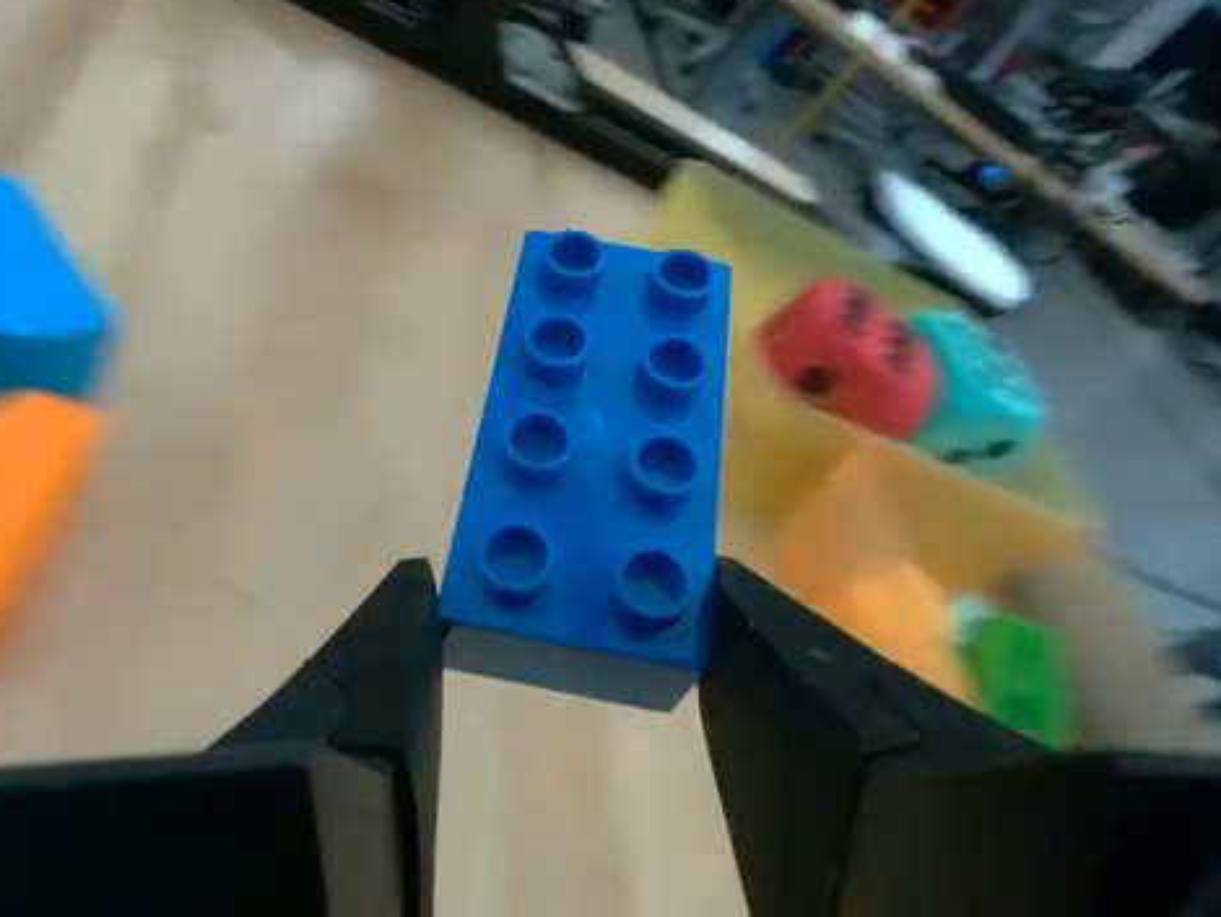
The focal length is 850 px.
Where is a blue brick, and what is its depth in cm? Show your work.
Position in the image: (578, 575)
Opposite edges: (482, 424), (717, 467)
Size in the image = √((717 − 482)² + (467 − 424)²) = 239 px
Physical size ≈ 3.1 cm
Depth = focal length × physical size ÷ size in the image = 850 × 3.1 ÷ 239 = 11.0 cm
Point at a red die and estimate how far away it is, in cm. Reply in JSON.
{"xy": [843, 349], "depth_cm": 39.0}
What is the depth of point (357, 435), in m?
0.308
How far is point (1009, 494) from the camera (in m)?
0.408
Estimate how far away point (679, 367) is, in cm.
11.7
